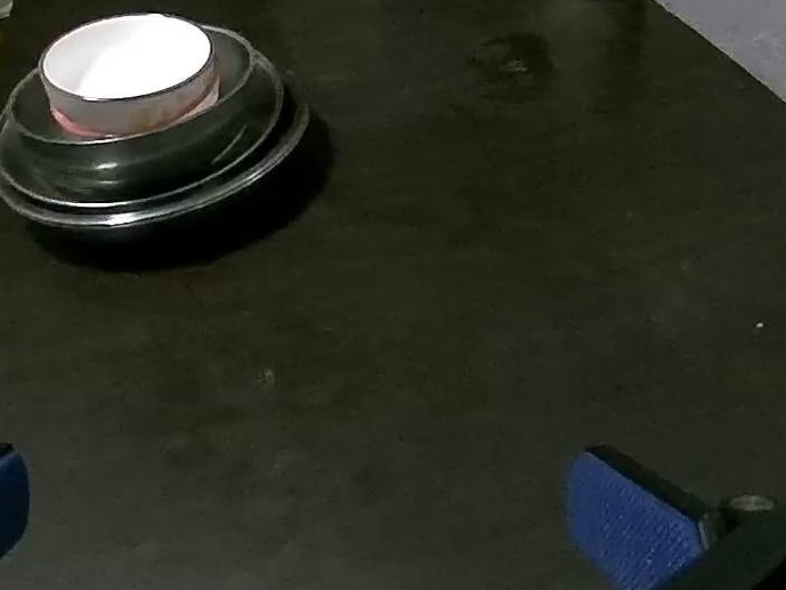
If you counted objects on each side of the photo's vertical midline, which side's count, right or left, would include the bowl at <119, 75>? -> left
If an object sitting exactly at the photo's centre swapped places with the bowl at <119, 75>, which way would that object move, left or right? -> left
